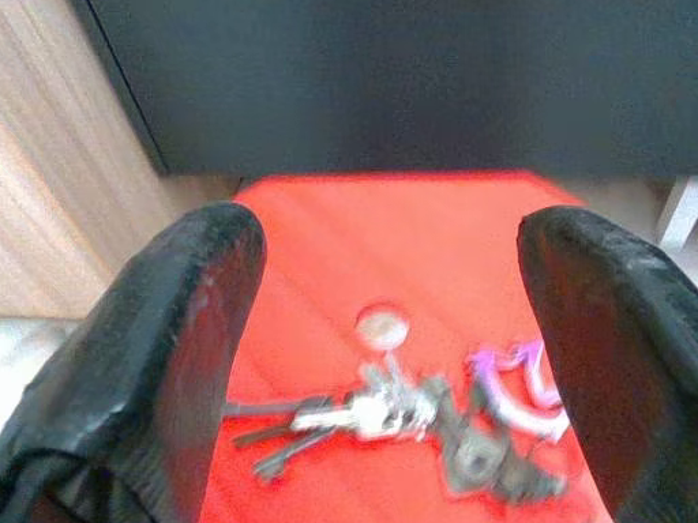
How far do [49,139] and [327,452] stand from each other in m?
0.492

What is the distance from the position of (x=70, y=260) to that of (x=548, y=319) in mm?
696

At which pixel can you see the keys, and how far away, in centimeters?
(385, 413), 28.3 centimeters

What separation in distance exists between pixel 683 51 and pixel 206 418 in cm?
62.4

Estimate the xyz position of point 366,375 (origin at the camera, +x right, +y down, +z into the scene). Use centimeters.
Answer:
(0.9, 6.3, 30.8)

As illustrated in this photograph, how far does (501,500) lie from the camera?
0.247 meters

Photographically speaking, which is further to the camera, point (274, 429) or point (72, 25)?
point (72, 25)

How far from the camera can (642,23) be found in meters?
0.519

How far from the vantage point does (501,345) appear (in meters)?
0.310

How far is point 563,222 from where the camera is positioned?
3.40 inches

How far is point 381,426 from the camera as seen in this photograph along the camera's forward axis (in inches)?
10.92

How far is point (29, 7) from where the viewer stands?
0.551m

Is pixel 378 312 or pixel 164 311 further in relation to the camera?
pixel 378 312

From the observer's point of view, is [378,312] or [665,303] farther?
[378,312]

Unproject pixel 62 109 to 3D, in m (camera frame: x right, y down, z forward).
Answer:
(-0.311, -0.165, 0.603)

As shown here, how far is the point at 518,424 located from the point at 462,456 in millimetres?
32

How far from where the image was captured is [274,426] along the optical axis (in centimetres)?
29.2

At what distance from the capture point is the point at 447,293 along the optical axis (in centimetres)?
34.5
